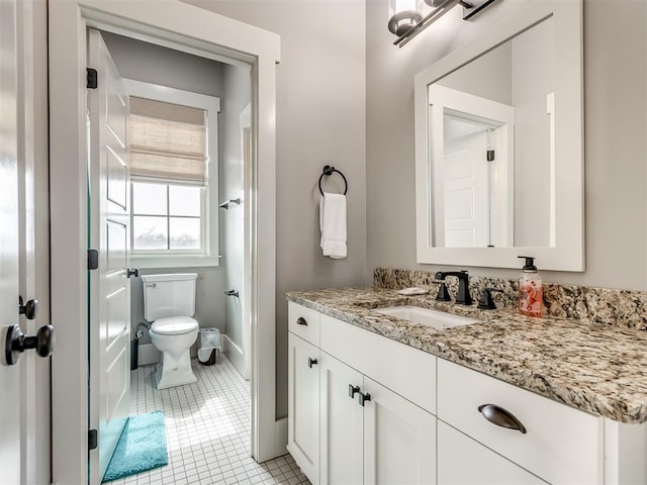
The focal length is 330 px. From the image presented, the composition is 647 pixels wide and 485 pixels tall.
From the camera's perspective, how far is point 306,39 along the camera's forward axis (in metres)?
1.81

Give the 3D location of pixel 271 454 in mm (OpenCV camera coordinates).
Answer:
(-264, 1075, 1682)

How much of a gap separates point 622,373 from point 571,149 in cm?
72

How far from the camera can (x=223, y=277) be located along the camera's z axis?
130 inches

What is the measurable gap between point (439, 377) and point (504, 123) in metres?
0.97

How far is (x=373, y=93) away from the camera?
76.4 inches

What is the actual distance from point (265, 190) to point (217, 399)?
1.57 m

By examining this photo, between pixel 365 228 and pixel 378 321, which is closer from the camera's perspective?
pixel 378 321

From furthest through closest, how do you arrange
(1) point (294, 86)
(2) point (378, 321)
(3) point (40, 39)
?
1. (1) point (294, 86)
2. (3) point (40, 39)
3. (2) point (378, 321)

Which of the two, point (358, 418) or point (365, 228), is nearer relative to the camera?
point (358, 418)

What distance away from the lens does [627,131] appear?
917mm

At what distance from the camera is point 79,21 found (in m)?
1.31

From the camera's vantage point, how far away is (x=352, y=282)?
1957 millimetres

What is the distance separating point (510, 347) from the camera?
0.75 meters

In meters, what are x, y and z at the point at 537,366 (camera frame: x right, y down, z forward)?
(0.40, 0.23, 0.62)

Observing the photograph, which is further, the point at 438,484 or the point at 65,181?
the point at 65,181

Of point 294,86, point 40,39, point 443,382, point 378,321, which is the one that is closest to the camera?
point 443,382

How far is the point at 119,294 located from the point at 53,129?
0.89 metres

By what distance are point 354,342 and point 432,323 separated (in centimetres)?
37

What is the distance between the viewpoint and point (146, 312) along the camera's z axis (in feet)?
9.20

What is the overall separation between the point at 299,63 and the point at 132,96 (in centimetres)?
192

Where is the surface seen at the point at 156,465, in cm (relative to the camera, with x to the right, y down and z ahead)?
(-81, 108, 160)

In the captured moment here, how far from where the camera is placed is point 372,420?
102 cm
